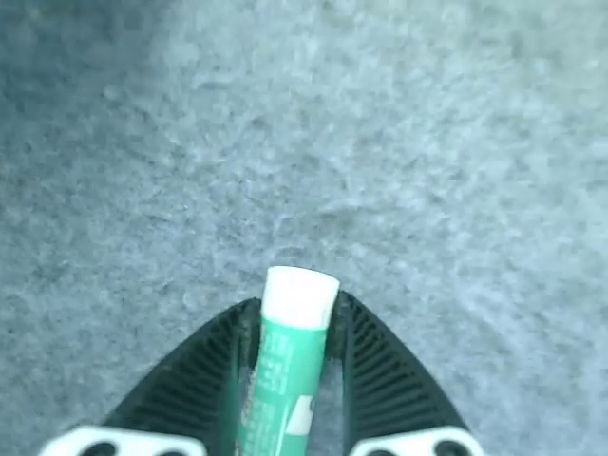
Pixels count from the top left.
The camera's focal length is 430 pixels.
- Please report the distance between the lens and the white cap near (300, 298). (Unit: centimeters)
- 11.5 centimeters
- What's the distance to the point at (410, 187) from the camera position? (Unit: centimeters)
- 13.1 centimeters
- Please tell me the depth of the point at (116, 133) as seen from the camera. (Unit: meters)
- 0.135 meters
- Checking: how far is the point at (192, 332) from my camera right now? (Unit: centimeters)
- 14.1 centimeters
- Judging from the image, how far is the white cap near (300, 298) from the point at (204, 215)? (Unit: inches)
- 1.7 inches
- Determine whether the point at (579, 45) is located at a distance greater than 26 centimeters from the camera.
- no
